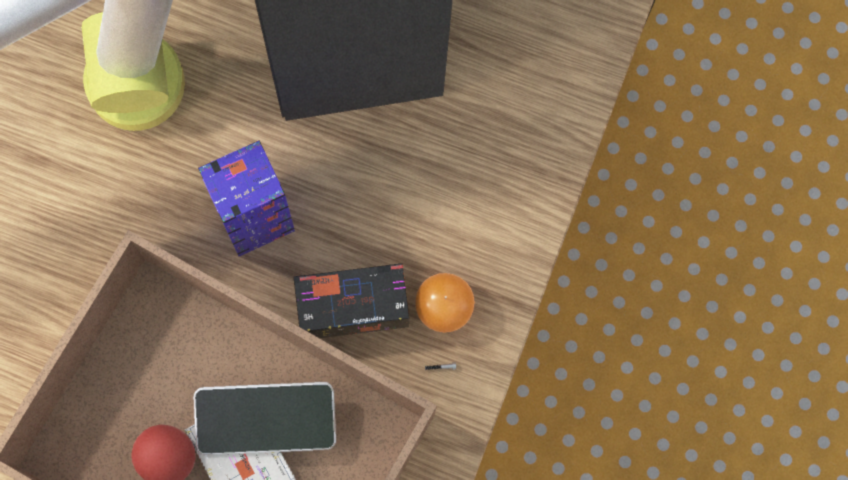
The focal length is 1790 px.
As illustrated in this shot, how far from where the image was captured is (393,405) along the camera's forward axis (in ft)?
6.88

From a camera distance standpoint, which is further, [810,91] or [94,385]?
[810,91]

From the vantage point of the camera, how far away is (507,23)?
2193mm

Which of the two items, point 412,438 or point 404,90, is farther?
point 404,90

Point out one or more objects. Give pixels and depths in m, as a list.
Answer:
- phone (265, 418): 2.049 m

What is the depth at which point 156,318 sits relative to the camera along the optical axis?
2.11 metres

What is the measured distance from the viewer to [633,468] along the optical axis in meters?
2.74

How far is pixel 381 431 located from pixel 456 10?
525 mm

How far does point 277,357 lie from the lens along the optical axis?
6.906ft

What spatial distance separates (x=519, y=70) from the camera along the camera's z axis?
218.2 centimetres

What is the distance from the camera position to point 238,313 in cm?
211.5

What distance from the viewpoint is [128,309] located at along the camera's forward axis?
6.934 feet

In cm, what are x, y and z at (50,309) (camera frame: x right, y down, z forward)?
(-44.2, 8.2, 211.5)

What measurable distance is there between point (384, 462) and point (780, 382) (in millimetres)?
911

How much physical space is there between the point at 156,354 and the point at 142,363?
19mm

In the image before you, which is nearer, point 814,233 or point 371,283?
point 371,283

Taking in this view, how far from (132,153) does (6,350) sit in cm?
27.8

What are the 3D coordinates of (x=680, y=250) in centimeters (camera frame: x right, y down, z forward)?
(40.3, 1.6, 280.7)
